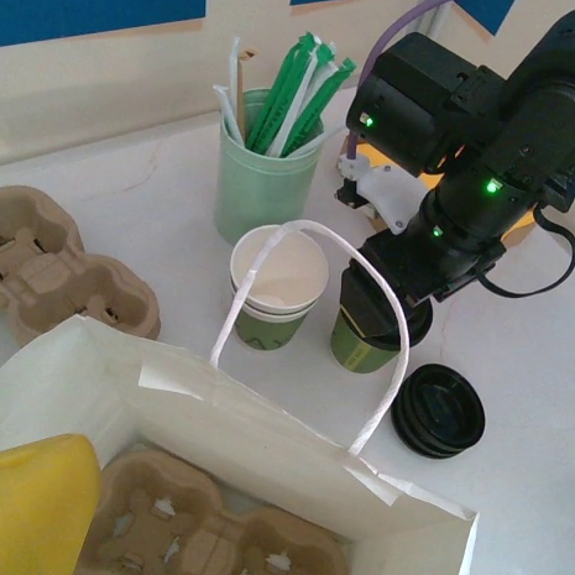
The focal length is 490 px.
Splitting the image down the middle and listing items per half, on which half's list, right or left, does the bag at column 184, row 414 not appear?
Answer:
right
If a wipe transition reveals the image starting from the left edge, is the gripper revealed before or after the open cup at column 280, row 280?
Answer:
after
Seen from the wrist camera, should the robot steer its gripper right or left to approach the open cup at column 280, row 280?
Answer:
left
